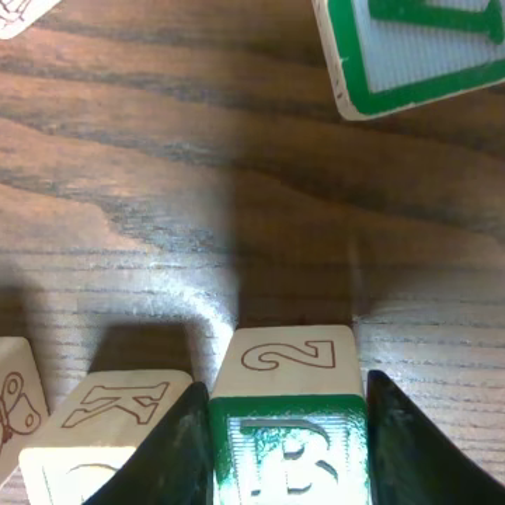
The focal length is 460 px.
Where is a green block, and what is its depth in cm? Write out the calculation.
Pixel: (291, 439)
Edges: (216, 452), (366, 449)
Size in pixels = √((366 - 216)² + (452 - 449)²) = 150 px
Real size ≈ 2.8 cm
Distance = focal length · real size / size in pixels = 460 · 2.8 / 150 = 8.6 cm
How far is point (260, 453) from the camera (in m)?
0.08
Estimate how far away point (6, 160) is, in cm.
10.8
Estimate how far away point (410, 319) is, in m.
0.11
